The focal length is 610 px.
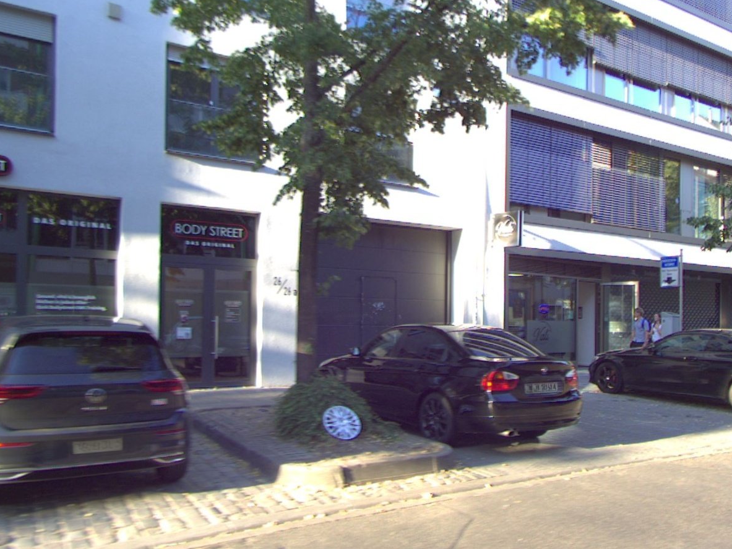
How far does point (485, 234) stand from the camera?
15.2 metres

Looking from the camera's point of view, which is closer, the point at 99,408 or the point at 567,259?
the point at 99,408

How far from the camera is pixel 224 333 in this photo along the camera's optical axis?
12069 mm

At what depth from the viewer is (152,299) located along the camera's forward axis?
11.2 meters

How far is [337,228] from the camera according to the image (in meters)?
7.53

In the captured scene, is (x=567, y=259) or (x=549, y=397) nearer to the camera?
(x=549, y=397)

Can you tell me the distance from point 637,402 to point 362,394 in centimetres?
638

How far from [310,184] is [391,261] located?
286 inches

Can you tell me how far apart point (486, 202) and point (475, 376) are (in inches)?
364

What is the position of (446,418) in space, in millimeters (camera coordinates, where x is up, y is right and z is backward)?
(-1603, 929, -6977)

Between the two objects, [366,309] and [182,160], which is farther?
[366,309]

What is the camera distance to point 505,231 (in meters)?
14.6

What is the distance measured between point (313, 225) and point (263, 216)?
5130mm

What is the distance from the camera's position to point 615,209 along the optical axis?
1820cm

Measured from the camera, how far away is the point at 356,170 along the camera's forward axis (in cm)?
850

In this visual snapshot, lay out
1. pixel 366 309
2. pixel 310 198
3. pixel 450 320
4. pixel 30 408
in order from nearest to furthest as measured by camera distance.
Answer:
1. pixel 30 408
2. pixel 310 198
3. pixel 366 309
4. pixel 450 320

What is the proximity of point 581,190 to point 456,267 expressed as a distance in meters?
4.98

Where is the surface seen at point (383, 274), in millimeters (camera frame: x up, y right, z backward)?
(-9, 406, -14376)

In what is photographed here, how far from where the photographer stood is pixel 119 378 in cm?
476

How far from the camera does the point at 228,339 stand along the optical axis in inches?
478

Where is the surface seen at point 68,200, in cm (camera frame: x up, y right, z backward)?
(124, -517, -1071)

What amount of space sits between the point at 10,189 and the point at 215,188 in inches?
136

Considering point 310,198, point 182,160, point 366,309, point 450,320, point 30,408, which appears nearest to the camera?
point 30,408
